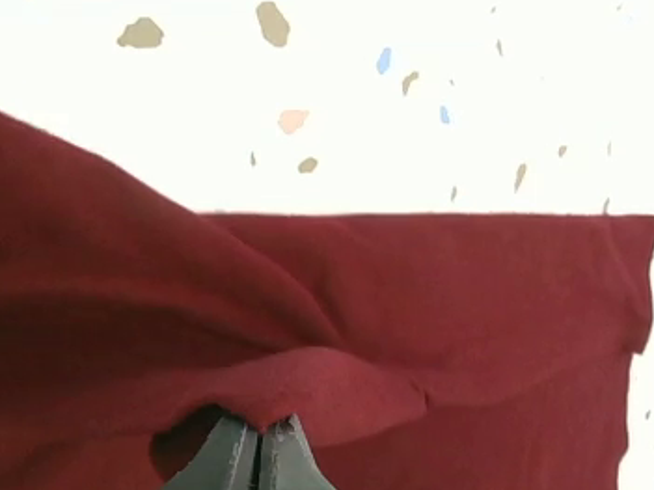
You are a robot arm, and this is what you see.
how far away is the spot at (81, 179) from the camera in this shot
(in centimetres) 21.6 cm
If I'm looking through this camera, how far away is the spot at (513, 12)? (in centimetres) 42.3 cm
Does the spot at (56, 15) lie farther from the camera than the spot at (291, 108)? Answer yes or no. no
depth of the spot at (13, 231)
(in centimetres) 20.4 cm
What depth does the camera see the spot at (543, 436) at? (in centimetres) 51.4 cm
